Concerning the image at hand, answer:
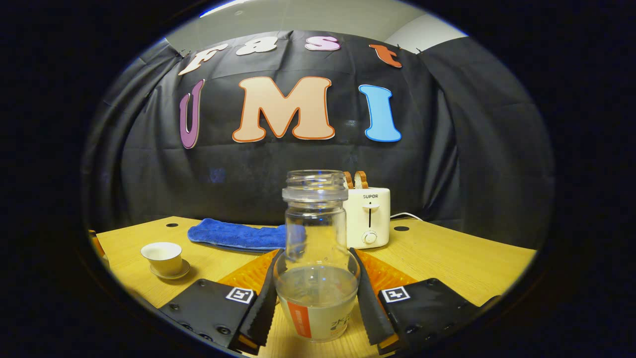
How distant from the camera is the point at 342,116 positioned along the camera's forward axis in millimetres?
549

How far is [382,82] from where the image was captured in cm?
55.9

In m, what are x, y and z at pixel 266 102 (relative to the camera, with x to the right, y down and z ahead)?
(-0.200, -0.348, 0.511)

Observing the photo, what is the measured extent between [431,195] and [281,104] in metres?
0.781

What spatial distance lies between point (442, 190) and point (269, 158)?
0.790 meters

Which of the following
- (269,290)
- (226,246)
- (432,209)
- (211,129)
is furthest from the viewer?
(432,209)

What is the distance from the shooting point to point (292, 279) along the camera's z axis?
81 mm

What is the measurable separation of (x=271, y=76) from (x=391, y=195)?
0.753m

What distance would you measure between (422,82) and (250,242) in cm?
111.3

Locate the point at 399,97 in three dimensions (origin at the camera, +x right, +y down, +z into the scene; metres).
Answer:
(0.376, -0.450, 0.568)

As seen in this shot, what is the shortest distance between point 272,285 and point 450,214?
0.894m

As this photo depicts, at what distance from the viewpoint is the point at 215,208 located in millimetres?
540

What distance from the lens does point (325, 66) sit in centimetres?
52.8

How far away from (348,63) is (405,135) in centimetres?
47.1

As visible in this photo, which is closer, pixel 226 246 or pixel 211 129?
pixel 226 246

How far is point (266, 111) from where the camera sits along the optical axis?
515 mm

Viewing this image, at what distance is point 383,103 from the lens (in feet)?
1.845

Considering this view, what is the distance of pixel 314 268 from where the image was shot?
0.084 metres

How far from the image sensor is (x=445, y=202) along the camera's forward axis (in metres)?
0.607

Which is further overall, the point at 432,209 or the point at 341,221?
the point at 432,209

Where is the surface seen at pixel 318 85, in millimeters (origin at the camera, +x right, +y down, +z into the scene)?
(0, -443, 527)

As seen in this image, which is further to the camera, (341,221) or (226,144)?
(226,144)

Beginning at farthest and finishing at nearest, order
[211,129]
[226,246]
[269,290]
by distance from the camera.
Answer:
[211,129] → [226,246] → [269,290]
